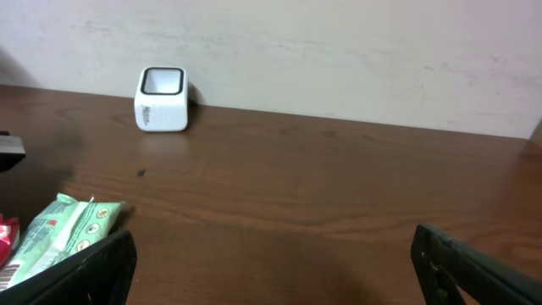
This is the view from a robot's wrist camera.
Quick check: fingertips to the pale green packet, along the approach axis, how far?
14.0 cm.
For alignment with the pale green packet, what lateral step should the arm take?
Left 19.4 cm.
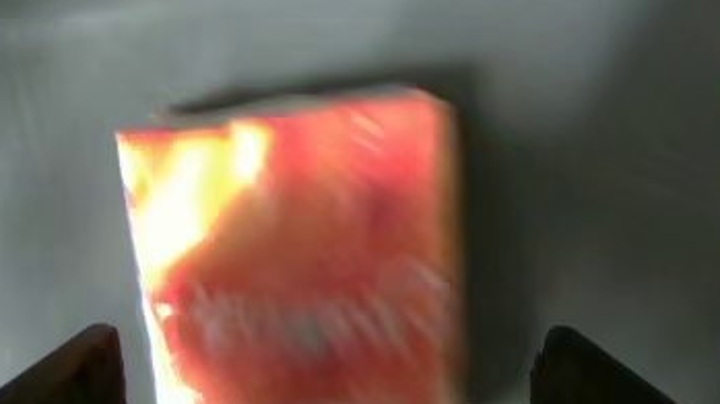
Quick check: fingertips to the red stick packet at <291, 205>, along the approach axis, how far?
1.7 cm.
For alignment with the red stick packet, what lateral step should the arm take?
Left 0.4 cm.
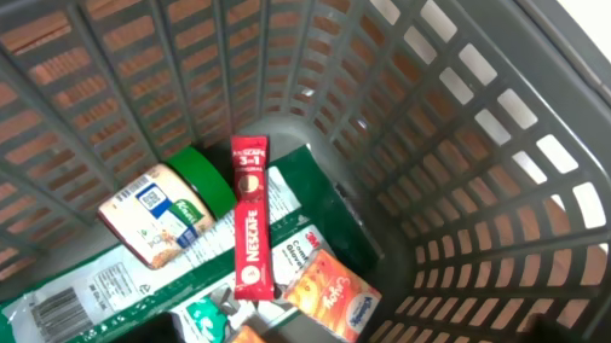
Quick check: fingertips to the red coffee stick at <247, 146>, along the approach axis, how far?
29.3 cm.
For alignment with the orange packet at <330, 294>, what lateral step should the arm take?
Left 1.5 cm.
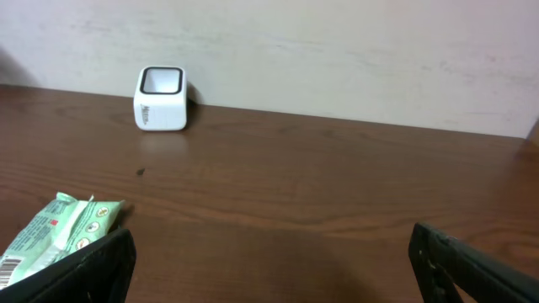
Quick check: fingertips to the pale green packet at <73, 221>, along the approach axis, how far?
14.1 cm.
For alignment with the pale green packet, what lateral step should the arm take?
Left 19.2 cm.
